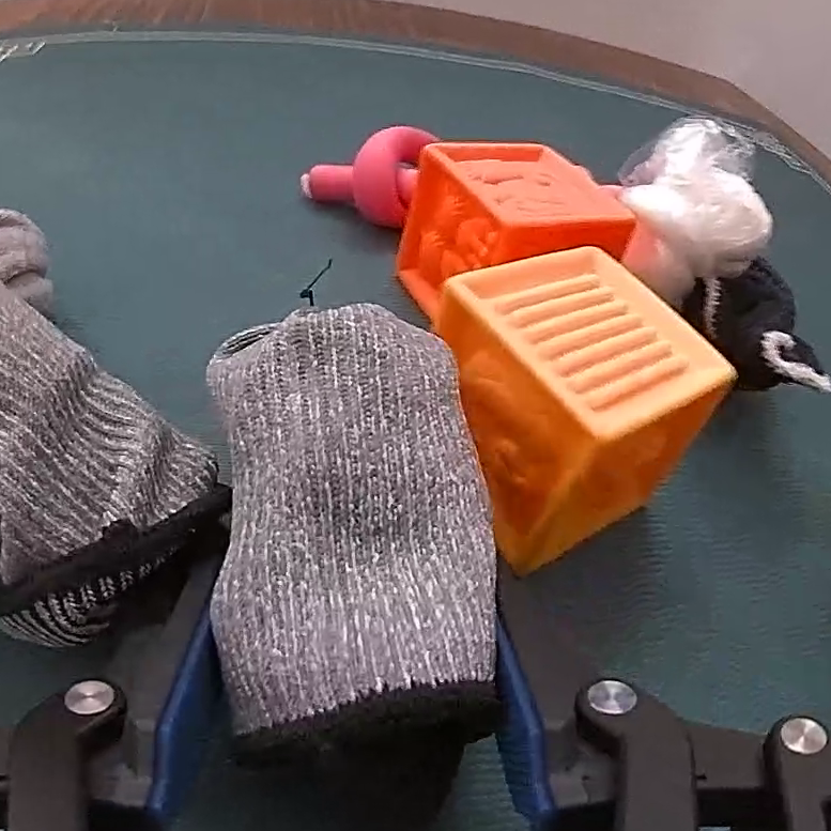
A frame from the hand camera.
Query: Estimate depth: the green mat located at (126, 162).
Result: It's roughly 10.9 inches from the lens.
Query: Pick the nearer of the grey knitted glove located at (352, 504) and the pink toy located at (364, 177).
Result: The grey knitted glove is closer to the camera.
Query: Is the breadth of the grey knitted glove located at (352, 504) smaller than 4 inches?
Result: yes
